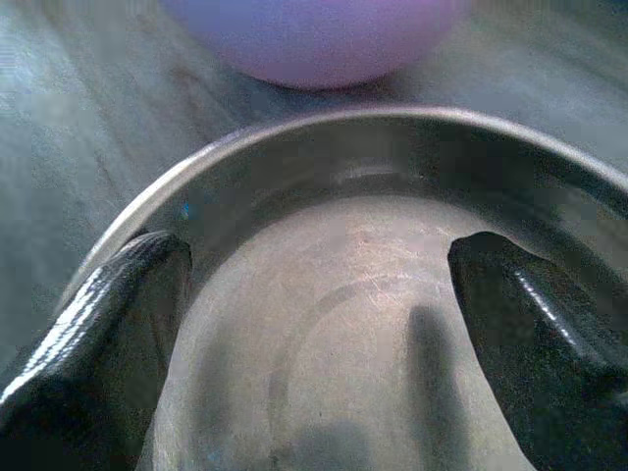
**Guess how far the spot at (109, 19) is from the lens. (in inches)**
Around 7.7 in.

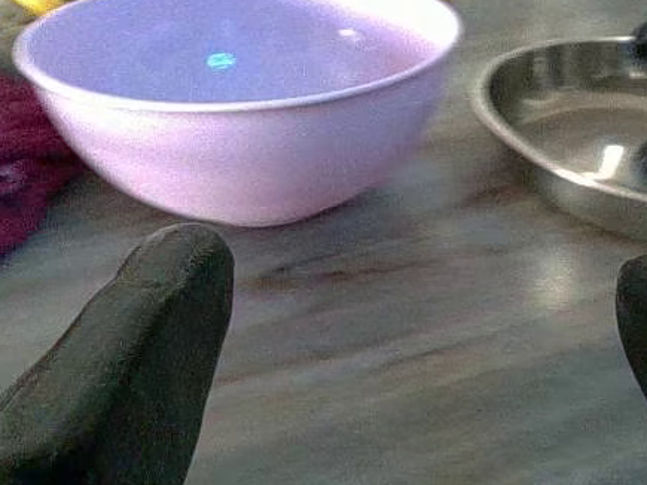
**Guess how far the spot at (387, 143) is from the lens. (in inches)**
Around 6.7 in.

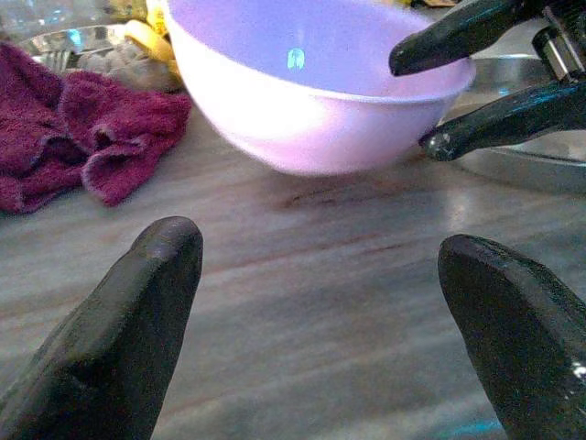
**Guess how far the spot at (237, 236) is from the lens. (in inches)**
Around 6.8 in.

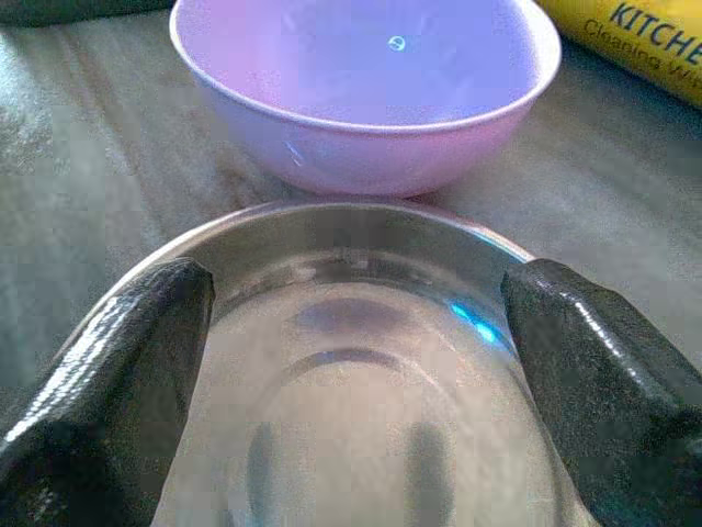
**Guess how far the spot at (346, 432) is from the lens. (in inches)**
Around 5.1 in.

